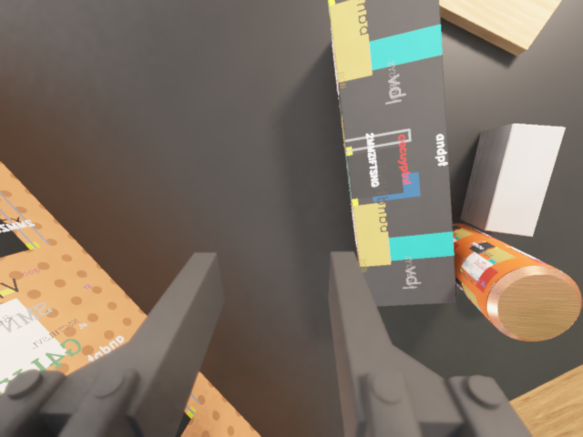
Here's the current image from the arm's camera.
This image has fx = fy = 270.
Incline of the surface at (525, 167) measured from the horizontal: 0 deg
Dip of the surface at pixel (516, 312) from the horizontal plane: 0 deg
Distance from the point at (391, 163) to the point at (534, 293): 5in
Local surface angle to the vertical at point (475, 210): 0 deg
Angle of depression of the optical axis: 75 deg
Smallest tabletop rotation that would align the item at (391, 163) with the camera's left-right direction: 81 deg
